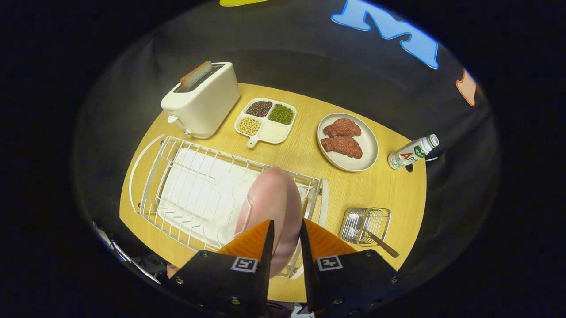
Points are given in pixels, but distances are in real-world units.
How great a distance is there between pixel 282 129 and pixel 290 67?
10.26 inches

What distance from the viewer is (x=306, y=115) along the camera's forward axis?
43.4 centimetres

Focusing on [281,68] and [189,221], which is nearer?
[189,221]

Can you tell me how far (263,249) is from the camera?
85 mm

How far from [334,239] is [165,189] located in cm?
41.6

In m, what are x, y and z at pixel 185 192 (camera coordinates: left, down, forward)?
(0.260, 0.080, 0.295)

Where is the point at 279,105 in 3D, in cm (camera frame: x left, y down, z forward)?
(2.6, -21.5, 42.4)

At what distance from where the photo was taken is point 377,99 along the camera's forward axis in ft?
1.276

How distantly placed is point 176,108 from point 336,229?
1.617ft

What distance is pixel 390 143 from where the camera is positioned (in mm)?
434

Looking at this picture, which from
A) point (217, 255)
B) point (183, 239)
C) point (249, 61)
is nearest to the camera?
point (217, 255)

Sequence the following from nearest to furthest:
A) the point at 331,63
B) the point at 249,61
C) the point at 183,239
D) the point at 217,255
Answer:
1. the point at 217,255
2. the point at 183,239
3. the point at 331,63
4. the point at 249,61

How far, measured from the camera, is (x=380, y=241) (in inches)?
8.19

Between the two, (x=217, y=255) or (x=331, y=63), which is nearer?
(x=217, y=255)

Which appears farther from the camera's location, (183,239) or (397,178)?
(397,178)

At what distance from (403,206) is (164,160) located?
0.769 metres

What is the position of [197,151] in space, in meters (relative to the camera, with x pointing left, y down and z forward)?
(0.247, -0.043, 0.340)

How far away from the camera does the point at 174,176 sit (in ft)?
0.994

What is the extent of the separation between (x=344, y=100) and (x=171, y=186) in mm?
641

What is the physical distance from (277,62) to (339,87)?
0.757ft

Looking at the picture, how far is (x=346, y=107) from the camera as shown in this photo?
48.6 cm

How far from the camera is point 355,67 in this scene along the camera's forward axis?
0.993 feet

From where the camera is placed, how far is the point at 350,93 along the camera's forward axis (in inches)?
16.31
